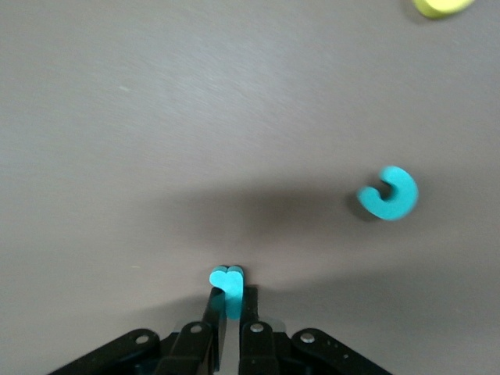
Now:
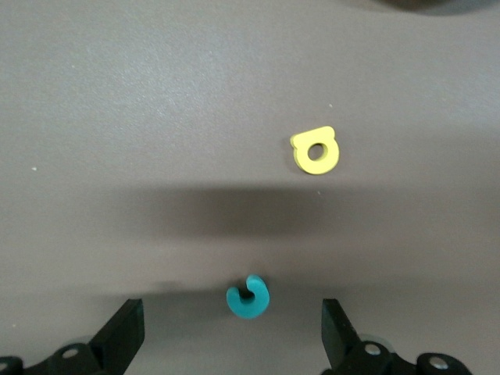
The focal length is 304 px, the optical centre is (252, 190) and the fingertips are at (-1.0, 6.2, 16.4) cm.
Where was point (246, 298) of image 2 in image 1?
[385, 196]
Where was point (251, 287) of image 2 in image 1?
[390, 178]
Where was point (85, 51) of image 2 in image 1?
out of view
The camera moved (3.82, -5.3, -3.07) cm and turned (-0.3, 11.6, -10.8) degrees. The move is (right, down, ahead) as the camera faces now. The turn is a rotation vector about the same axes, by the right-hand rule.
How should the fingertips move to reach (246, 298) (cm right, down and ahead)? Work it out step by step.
In image 1: (385, 196)
Lens distortion: small
Without the rotation = (385, 196) rotated by (0.3, -11.6, 10.8) degrees = (314, 212)
Shift in y = 212 - 298 = -86 px
Pixels from centre = 212 - 190 = 22 px
Depth = (focal length * move down - pixels from centre * move ahead) / shift = (304 * (-5.3) - 22 * (-3.07)) / (-86) = (-1611.2 - (-67.54)) / (-86) = -1543.66 / (-86) = 17.9 cm
Right of the camera = (x - centre x) * depth / focal length = (246 - 252) * 17.9 / 304 = -0.4 cm
Down from the camera = (y - centre y) * depth / focal length = (298 - 190) * 17.9 / 304 = 6.4 cm
Offset = (right, down, depth) - fingertips = (-0.4, 6.4, 17.9) - (-1.0, 6.2, 16.4) = (0.6, 0.2, 1.5) cm
Between the fingers? maybe
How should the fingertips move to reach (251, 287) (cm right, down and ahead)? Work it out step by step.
In image 1: (390, 178)
Lens distortion: small
Without the rotation = (390, 178) rotated by (0.3, -11.6, 10.8) degrees = (321, 196)
Shift in y = 196 - 287 = -91 px
Pixels from centre = 196 - 190 = 6 px
Depth = (focal length * move down - pixels from centre * move ahead) / shift = (304 * (-5.3) - 6 * (-3.07)) / (-91) = (-1611.2 - (-18.42)) / (-91) = -1592.78 / (-91) = 17.5 cm
Right of the camera = (x - centre x) * depth / focal length = (251 - 252) * 17.5 / 304 = -0.1 cm
Down from the camera = (y - centre y) * depth / focal length = (287 - 190) * 17.5 / 304 = 5.6 cm
Offset = (right, down, depth) - fingertips = (-0.1, 5.6, 17.5) - (-1.0, 6.2, 16.4) = (0.9, -0.6, 1.1) cm
Between the fingers? maybe
